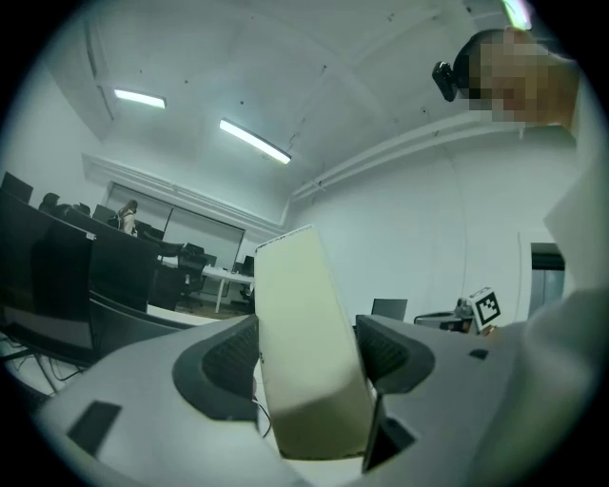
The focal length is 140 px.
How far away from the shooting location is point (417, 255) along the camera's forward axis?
1.276 m

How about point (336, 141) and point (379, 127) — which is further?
point (336, 141)

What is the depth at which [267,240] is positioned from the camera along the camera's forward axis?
3.659 meters

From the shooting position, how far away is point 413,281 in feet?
4.063

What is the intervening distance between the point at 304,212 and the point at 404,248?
2.443 metres

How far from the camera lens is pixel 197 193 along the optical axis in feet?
7.235

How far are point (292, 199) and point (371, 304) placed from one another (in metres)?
2.814

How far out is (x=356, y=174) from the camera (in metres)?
2.342

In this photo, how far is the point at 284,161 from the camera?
2123 mm

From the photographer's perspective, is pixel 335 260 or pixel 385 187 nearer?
pixel 385 187

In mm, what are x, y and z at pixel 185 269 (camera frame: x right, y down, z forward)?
(-2099, 431, 2022)

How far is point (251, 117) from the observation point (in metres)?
1.907

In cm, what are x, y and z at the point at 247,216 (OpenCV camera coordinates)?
(-125.4, -60.1, 288.8)

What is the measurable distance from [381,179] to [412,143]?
667 millimetres

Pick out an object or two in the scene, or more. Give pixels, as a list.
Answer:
- cream glasses case [309, 352]

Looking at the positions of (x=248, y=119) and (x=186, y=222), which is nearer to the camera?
(x=248, y=119)

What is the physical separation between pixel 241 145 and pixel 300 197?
1742 millimetres

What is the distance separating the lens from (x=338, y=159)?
2518 mm
